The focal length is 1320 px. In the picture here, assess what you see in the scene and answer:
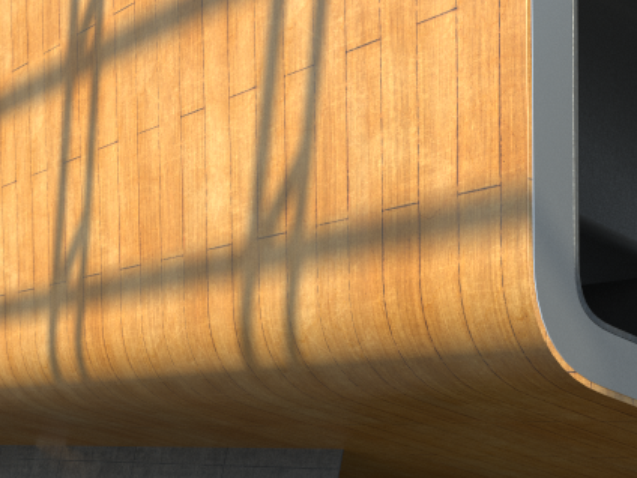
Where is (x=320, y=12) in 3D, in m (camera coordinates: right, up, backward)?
(0.01, 1.18, -7.41)

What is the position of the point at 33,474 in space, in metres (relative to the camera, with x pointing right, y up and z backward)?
(-3.07, -2.50, -14.02)

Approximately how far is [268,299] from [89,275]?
2307mm

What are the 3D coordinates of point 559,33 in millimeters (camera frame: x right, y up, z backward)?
(1084, 902, -6241)

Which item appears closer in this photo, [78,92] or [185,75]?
[185,75]

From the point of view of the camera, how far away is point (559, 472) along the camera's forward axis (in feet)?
29.0

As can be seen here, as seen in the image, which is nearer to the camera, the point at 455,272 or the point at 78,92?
the point at 455,272

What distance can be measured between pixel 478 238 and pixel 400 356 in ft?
2.92

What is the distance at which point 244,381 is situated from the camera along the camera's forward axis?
26.7 ft

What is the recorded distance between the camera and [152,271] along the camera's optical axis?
28.8 feet

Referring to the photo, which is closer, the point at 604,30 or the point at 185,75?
the point at 185,75

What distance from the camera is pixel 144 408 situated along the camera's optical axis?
9.66 m

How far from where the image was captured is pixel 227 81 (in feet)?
26.7

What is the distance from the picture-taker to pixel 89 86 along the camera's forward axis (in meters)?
9.64

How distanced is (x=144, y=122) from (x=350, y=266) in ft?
8.15

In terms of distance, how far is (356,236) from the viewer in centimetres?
701

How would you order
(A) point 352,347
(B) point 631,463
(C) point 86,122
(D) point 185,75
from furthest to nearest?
(C) point 86,122, (D) point 185,75, (B) point 631,463, (A) point 352,347

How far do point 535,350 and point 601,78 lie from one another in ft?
31.5

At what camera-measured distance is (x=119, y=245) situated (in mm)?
9173

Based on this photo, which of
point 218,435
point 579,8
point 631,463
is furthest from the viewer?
point 579,8

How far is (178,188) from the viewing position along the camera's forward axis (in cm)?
856

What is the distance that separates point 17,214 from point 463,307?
5268 millimetres

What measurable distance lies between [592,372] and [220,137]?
3003 mm
